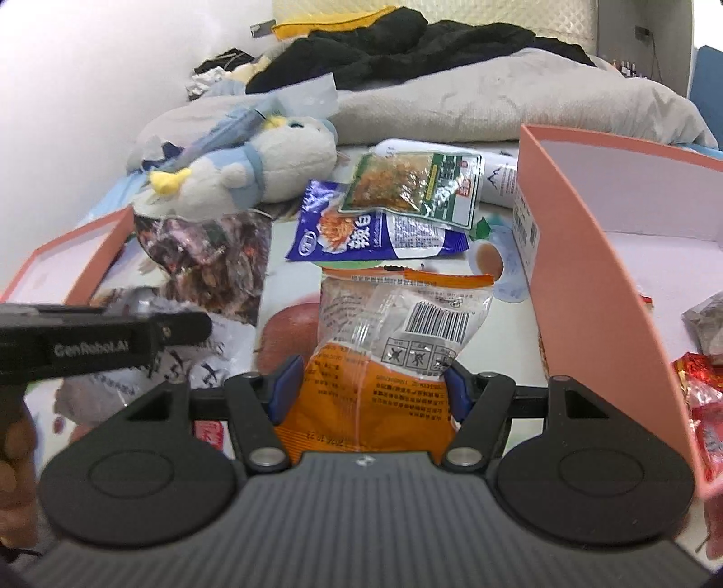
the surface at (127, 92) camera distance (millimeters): 1027
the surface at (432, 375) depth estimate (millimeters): 114
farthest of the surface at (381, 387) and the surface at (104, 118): surface at (104, 118)
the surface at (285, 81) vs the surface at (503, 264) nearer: surface at (503, 264)
